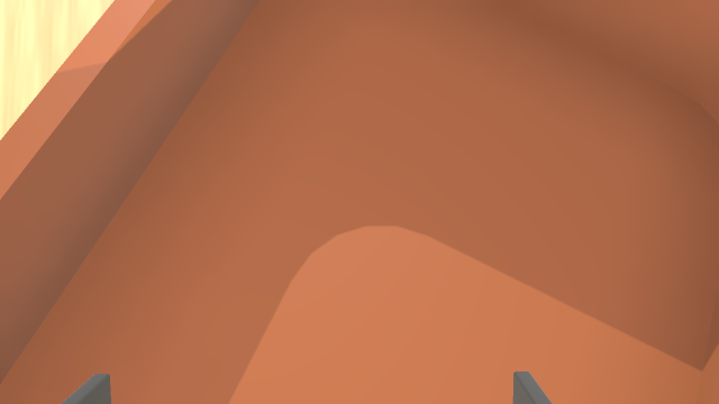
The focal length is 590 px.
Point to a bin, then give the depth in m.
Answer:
(369, 204), 0.181 m

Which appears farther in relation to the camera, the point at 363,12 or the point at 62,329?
the point at 363,12

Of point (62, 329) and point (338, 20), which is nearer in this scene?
point (62, 329)

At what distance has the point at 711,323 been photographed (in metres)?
0.189

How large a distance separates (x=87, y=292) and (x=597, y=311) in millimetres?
148

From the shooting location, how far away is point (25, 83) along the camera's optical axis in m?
0.177

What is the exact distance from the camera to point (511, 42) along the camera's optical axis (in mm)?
213

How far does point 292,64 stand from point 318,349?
0.299ft

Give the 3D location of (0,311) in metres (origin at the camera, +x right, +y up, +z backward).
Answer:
(-0.078, -0.024, -0.128)

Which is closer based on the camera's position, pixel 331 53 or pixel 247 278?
pixel 247 278

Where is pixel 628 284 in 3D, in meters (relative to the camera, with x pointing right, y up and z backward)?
(0.086, -0.026, -0.188)

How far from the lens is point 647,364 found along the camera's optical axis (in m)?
0.180

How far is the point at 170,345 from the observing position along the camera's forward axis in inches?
6.15

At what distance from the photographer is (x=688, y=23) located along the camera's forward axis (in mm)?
195

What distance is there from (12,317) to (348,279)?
0.084m

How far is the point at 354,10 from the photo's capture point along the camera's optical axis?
20.5 cm

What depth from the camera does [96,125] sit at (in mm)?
129

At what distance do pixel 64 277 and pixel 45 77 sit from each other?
2.58 inches
